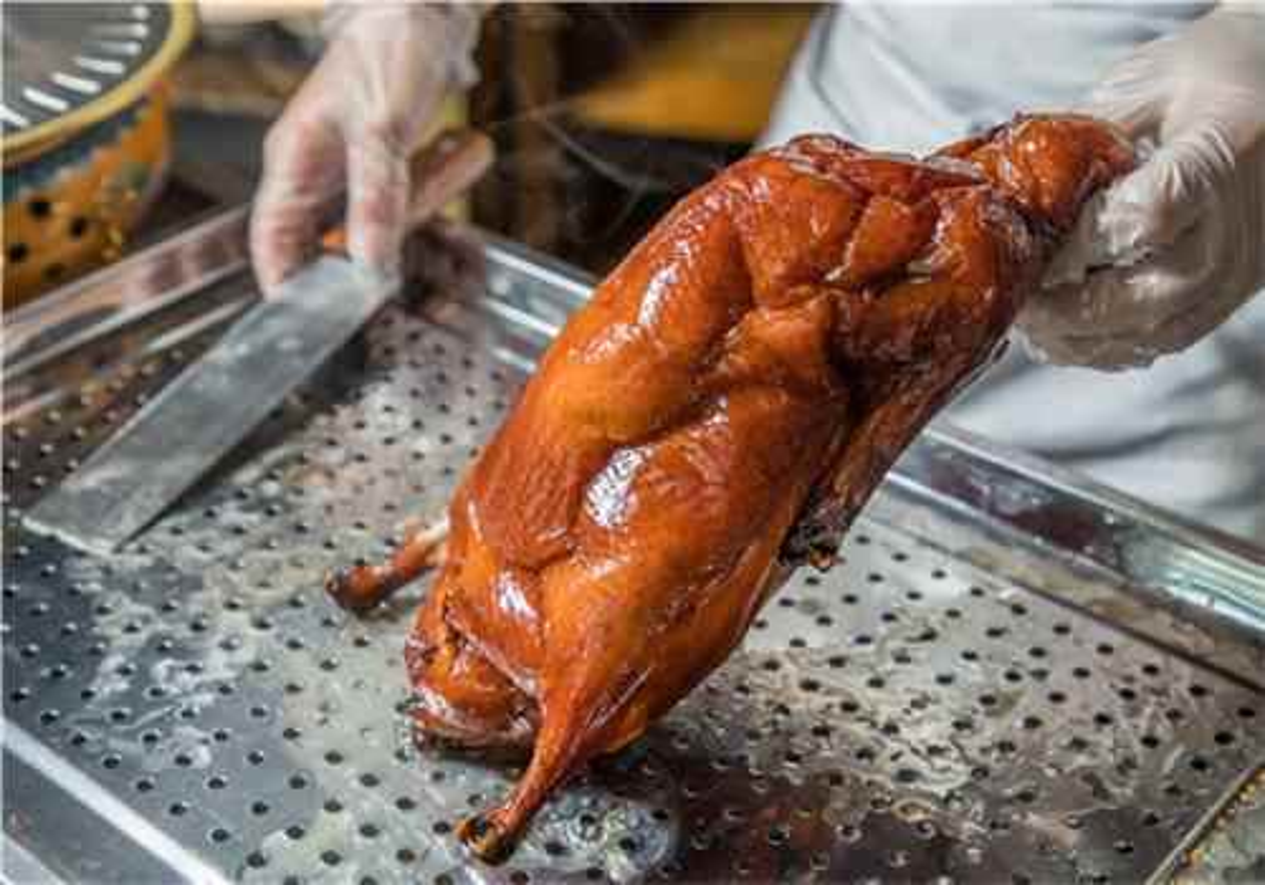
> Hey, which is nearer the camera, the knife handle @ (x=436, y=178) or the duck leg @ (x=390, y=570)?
the duck leg
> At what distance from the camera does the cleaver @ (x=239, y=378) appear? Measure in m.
The cleaver @ (x=239, y=378) sits about 1.413m away.
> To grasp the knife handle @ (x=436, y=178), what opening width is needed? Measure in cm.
Probably around 3.0cm.
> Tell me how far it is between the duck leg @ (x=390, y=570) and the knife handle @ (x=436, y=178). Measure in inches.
Approximately 11.9in.
